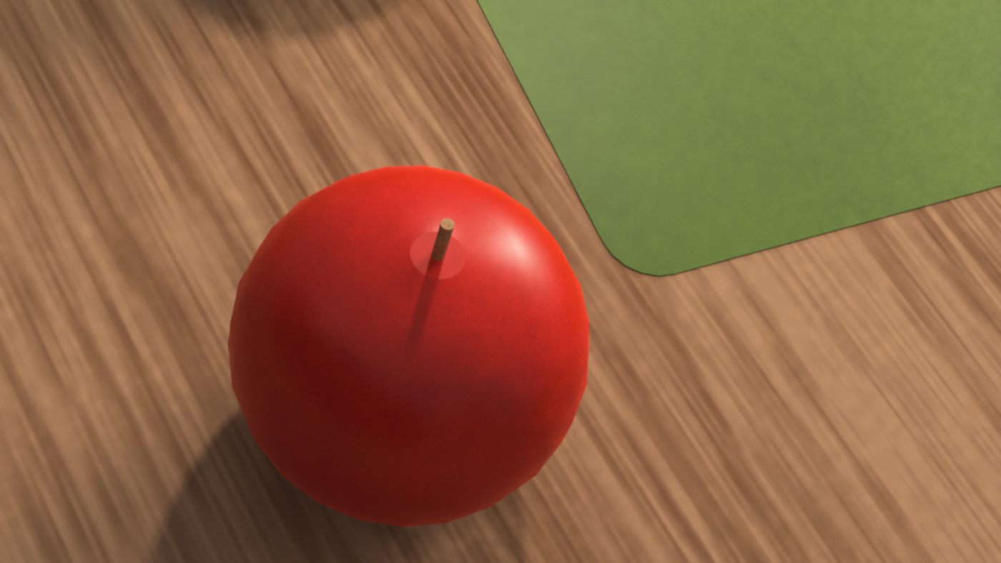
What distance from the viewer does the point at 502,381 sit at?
0.270 meters

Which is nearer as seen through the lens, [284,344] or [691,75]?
[284,344]

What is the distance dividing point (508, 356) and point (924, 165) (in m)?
0.177

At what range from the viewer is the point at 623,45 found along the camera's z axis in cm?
40.1

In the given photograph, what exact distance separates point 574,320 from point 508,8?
0.459ft

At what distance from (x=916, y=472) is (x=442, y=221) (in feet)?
0.481

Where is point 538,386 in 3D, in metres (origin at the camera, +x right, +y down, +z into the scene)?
(0.007, 0.019, 0.275)

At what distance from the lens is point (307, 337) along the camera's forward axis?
269 mm

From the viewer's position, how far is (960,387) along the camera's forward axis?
363 mm

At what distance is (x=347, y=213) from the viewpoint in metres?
0.279

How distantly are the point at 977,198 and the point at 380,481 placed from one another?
203 mm

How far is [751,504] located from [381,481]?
3.92 inches

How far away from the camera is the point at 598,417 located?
338 millimetres

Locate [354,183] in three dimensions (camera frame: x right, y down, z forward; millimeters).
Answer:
(-28, -19, 288)

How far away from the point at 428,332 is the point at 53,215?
0.116m

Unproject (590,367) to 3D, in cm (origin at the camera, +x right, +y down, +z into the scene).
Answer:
(2.1, 2.0, 34.5)

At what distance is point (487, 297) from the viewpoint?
27.1cm

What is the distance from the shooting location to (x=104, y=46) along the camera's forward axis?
0.366 meters

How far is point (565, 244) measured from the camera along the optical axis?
36.2 cm

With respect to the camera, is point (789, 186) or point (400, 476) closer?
point (400, 476)
